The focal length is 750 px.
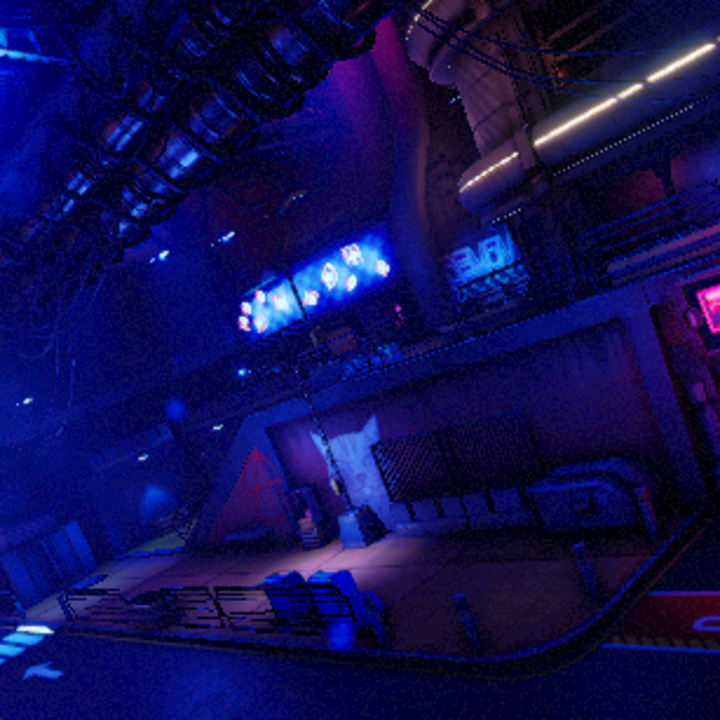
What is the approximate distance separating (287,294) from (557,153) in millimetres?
20922

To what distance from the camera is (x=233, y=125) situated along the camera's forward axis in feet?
51.1

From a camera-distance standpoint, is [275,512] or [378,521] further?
[275,512]

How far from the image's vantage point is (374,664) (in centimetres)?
1410

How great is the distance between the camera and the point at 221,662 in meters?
17.0

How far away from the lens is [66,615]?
25.8 meters

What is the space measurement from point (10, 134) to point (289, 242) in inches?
979

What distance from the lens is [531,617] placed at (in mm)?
13511

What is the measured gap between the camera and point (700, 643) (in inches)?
445

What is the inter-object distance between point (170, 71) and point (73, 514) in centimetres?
2735

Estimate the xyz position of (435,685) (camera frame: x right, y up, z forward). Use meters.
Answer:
(1.30, -5.66, 12.50)

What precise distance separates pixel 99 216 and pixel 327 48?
7.52 metres

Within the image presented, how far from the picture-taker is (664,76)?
19863 mm

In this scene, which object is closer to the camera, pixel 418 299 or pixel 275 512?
pixel 275 512

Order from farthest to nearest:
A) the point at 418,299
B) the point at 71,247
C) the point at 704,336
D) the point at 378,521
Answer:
the point at 418,299
the point at 378,521
the point at 71,247
the point at 704,336

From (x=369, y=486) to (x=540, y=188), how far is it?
929 cm

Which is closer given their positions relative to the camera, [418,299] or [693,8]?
[693,8]

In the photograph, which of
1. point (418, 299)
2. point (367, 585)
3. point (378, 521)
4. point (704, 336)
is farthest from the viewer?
point (418, 299)

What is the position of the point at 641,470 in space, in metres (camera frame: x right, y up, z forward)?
(5.61, -2.39, 16.17)

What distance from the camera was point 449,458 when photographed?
20289 mm

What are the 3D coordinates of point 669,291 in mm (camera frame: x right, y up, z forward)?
(5489, 1034, 15221)

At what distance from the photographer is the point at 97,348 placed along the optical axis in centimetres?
3683

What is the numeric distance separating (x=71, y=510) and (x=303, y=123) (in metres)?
21.1
